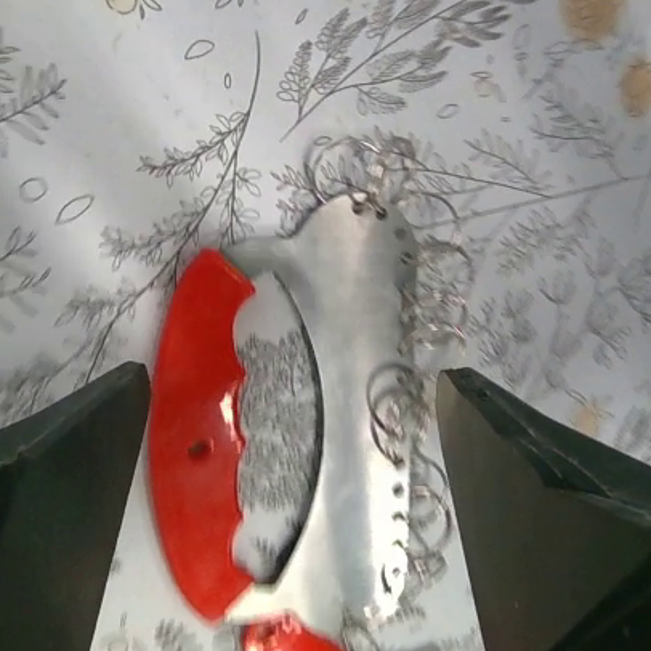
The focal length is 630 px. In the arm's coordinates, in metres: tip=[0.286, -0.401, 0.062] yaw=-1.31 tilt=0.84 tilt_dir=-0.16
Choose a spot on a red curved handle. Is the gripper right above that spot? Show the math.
Red curved handle: at (196, 444)
Where the gripper would land: (231, 346)
Offset right in the picture ~ -0.012 m
Offset up in the picture ~ -0.030 m
Picture right, in the arm's axes = (cos(yaw), sin(yaw)) = (cos(-1.31), sin(-1.31)) = (0.258, -0.966)
Picture up, in the arm's axes = (-sin(yaw), cos(yaw)) = (0.966, 0.258)
Move = offset right * picture right + offset up * picture up = -0.012 * (0.258, -0.966) + (-0.030) * (0.966, 0.258) = (-0.032, 0.004) m
Goal = tip + move = (0.286, -0.401) + (-0.032, 0.004) = (0.254, -0.397) m
Distance to move = sqrt((-0.032)**2 + 0.004**2) = 0.032 m
Lined up (within 0.02 m)? 0.032 >= 0.02, so no
